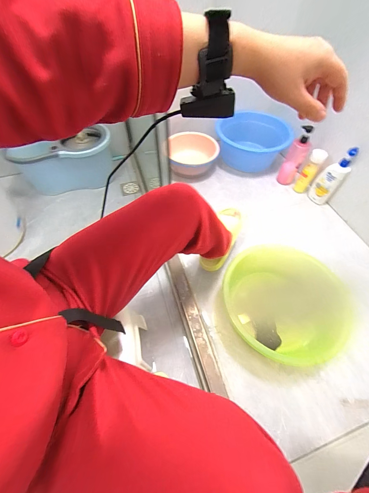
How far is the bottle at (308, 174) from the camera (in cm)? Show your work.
Edge pixels: (322, 149), (296, 192)
True span ~ 23.5 cm
Apparent span = sqrt((322 - 296)**2 + (192 - 149)**2) = 50 px
Focal length ~ 220 px
Distance = focal length * true span / apparent span = 220 * 23.5 / 50 = 103.4 cm
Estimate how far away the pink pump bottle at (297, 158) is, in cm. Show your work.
Edge pixels: (312, 125), (280, 184)
True span ~ 31.2 cm
Apparent span = sqrt((312 - 280)**2 + (184 - 125)**2) = 67 px
Distance = focal length * true span / apparent span = 220 * 31.2 / 67 = 102.4 cm
